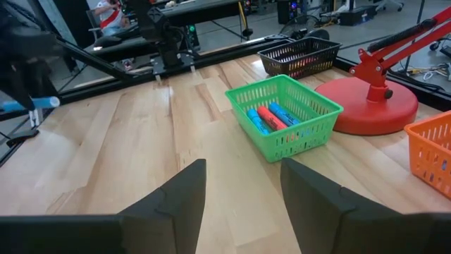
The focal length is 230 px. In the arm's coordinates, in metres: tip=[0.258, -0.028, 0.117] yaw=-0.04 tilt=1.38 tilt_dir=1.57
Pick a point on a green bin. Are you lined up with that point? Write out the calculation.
Green bin: pixel (285, 116)
Spot straight below the gripper: below the picture
Error right in the picture: about 0.068 m
Error up in the picture: about 0.232 m
Picture right, in the arm's axes = (cos(yaw), sin(yaw)) = (cos(-0.04), sin(-0.04)) = (0.999, -0.040)
Picture up, in the arm's axes = (-sin(yaw), cos(yaw)) = (0.040, 0.999)
Move = error right * picture right + error up * picture up = 0.068 * (0.999, -0.040) + 0.232 * (0.040, 0.999) = (0.077, 0.229) m
Target = tip + move = (0.258, -0.028) + (0.077, 0.229) = (0.335, 0.201) m
Length of the move = sqrt(0.077^2 + 0.229^2) = 0.242 m
Lined up (within 0.02 m)? 0.242 >= 0.02, so no
